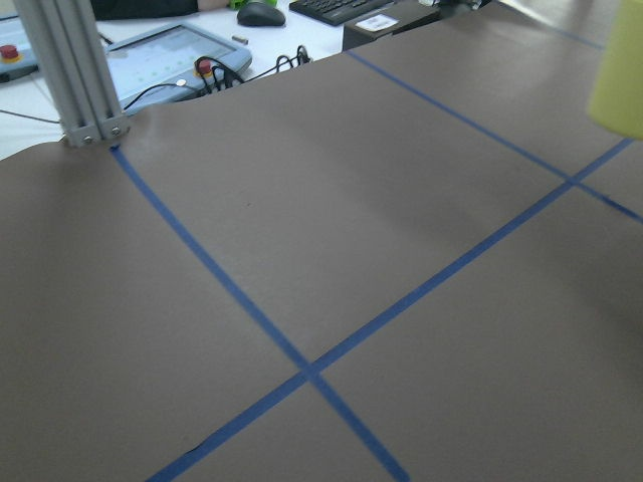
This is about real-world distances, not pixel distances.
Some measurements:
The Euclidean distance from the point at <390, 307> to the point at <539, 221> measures 0.205 m.
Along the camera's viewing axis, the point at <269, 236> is 0.455 m out.
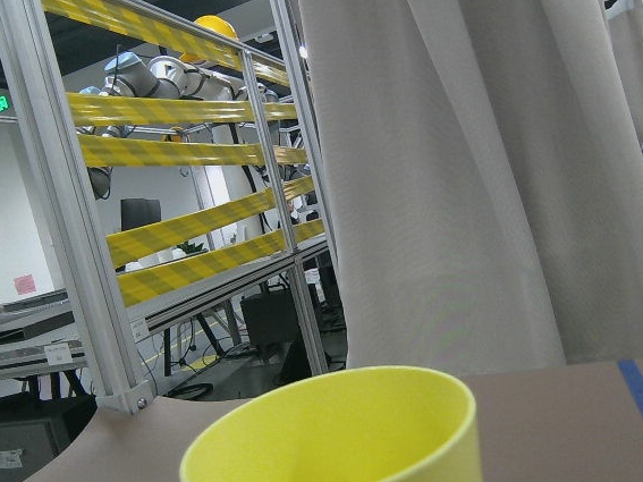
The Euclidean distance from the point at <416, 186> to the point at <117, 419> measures 0.653 m.
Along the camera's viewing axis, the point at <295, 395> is 0.169 m out.
